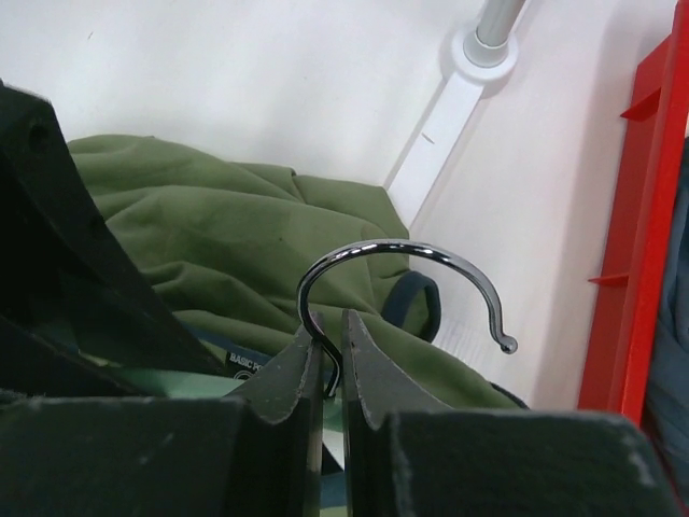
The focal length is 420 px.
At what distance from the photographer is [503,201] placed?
1.142 feet

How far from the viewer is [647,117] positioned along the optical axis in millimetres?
329

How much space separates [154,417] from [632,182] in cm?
38.6

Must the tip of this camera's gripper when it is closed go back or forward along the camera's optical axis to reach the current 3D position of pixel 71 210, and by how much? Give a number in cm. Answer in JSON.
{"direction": "back", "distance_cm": 2.6}

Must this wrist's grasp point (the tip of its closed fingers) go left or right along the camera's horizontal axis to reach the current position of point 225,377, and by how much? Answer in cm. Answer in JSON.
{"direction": "left", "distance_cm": 4.2}

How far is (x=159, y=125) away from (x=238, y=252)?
146 millimetres

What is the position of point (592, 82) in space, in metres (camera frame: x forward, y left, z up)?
(0.365, -0.217, 0.157)

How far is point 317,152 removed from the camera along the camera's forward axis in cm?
35.0

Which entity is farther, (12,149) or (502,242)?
(502,242)

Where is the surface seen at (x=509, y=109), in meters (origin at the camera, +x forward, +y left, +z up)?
(0.359, -0.142, 0.131)

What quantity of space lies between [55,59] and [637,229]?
18.71 inches

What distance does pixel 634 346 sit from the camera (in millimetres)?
258

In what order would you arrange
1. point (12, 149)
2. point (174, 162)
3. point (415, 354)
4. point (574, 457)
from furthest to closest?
point (174, 162)
point (415, 354)
point (12, 149)
point (574, 457)

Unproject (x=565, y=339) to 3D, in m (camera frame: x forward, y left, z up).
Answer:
(0.334, -0.177, -0.062)

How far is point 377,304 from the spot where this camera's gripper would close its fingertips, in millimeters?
145

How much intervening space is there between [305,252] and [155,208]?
0.11 meters

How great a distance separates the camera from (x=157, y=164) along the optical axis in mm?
309

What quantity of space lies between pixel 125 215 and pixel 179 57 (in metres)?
0.16

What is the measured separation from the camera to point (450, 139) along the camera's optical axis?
0.34 m

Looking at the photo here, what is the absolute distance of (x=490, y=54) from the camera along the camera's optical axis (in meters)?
0.33

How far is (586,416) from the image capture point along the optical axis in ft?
0.11

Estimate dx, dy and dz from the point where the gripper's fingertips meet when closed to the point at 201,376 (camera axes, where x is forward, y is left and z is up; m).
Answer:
(0.010, 0.050, -0.023)

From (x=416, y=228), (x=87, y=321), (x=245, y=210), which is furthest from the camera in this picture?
(x=416, y=228)

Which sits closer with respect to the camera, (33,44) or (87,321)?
(87,321)

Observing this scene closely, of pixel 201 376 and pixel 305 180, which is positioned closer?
pixel 201 376

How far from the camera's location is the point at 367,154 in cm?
35.1

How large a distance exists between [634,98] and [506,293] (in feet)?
0.66
